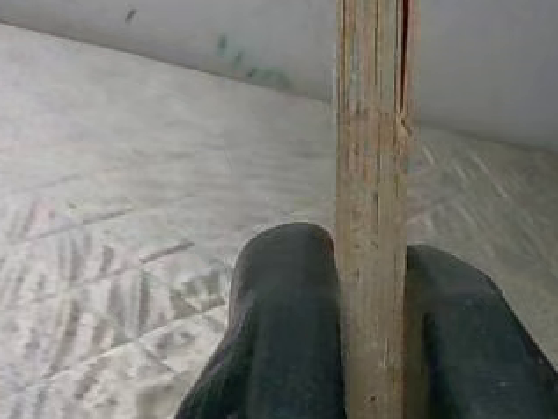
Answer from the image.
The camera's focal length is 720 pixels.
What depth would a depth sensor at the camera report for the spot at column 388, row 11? 3.3 inches
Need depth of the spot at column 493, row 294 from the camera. 3.0 inches
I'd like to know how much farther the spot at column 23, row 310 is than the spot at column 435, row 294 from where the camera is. 24.2 inches
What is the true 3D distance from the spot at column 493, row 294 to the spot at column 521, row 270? 41.8 inches
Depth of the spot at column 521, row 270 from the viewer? 42.3 inches
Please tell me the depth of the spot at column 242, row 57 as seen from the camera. 58.7 inches
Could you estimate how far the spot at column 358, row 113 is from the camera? 3.3 inches
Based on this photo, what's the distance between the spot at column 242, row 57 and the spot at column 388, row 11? 56.6 inches
